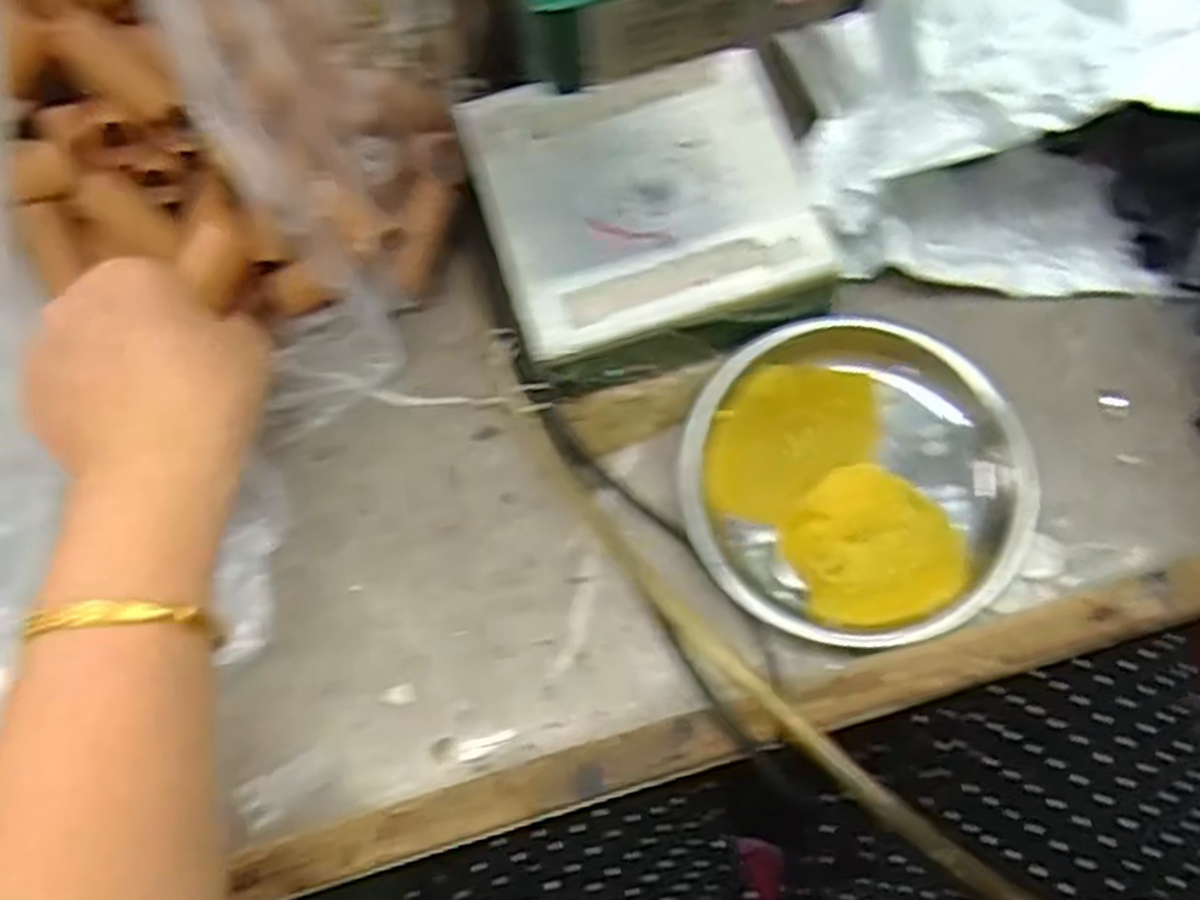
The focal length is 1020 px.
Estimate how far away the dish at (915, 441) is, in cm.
40.2
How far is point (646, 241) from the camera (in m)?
0.402
